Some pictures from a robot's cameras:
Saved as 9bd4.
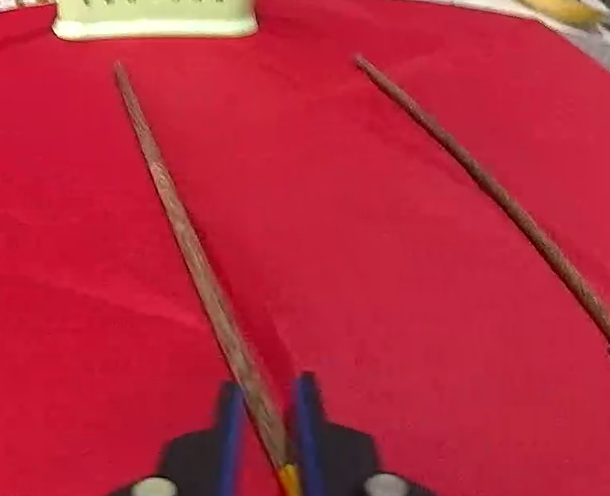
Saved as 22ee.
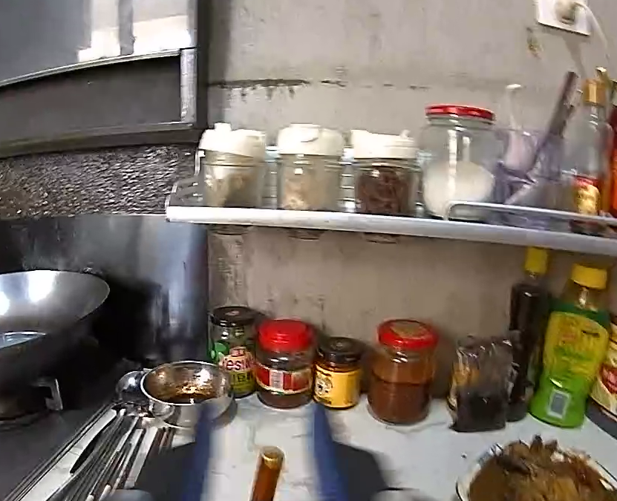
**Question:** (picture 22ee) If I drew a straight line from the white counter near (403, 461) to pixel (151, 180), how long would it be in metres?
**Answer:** About 0.529 m

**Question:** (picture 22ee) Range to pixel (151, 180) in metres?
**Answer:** About 0.659 m

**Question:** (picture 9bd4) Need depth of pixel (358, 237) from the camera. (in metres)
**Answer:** About 0.191 m

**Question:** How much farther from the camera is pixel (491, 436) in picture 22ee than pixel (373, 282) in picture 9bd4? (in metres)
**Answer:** 0.385 m

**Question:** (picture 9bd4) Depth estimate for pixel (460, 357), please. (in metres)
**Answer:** About 0.160 m

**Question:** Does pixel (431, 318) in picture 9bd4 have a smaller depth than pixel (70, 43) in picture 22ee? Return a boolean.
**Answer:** True

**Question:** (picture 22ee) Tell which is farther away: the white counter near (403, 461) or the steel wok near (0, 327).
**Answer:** The steel wok

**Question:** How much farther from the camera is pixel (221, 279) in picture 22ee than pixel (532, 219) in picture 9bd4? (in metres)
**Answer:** 0.460 m

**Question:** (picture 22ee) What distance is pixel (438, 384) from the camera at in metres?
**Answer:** About 0.666 m

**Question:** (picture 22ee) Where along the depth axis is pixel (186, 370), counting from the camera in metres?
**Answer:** About 0.611 m

